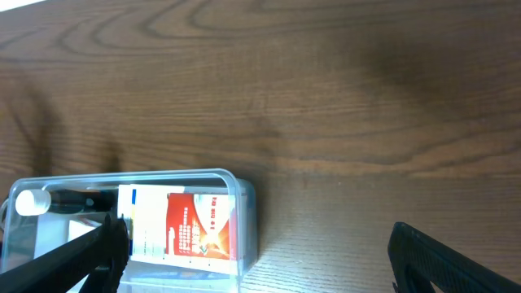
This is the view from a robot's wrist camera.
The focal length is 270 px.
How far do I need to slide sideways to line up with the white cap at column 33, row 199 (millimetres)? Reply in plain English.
The left-right offset of the white cap at column 33, row 199 with respect to the end effector is 260 mm left.

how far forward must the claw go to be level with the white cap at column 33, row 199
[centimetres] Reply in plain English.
In the gripper's forward direction, the gap from the tips to the white cap at column 33, row 199 measures 17.5 cm.

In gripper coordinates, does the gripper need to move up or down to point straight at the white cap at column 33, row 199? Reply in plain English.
For pointing at the white cap at column 33, row 199, the required vertical shift in the gripper frame is down.

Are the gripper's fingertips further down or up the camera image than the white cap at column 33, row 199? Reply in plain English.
In the camera image, the gripper's fingertips appear further down.

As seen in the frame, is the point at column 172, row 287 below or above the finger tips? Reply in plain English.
In the frame, the point at column 172, row 287 is below the finger tips.

